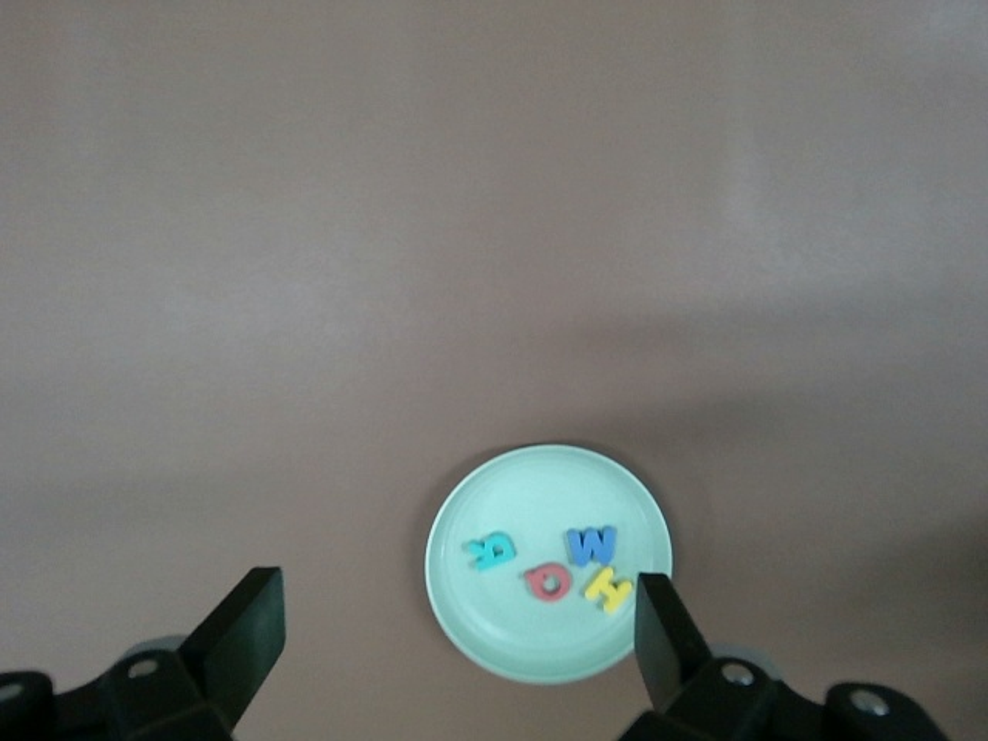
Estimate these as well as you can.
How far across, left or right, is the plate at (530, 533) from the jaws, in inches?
The arm's lateral step to align the jaws with the plate at (530, 533) is 1.4 in to the right.
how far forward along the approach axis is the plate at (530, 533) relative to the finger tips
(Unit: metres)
Looking down the gripper's axis, the fingertips are behind the plate at (530, 533) by 0.330 m.
